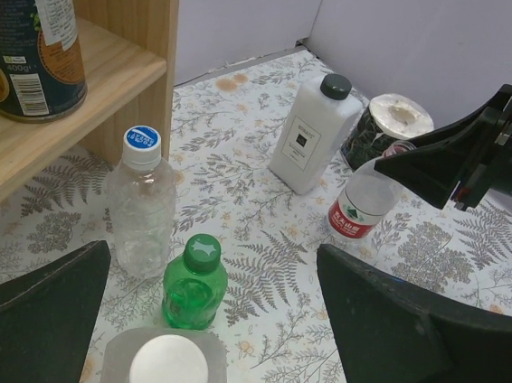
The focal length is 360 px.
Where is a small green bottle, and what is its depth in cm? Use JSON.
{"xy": [195, 276], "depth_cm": 29.7}
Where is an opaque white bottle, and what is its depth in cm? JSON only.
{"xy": [324, 112], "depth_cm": 43.5}
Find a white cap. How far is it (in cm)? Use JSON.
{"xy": [169, 368], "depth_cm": 17.2}
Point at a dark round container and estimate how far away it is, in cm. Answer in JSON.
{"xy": [18, 31], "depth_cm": 21.2}
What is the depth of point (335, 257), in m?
0.13
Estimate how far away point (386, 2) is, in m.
0.67
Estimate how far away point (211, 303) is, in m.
0.33
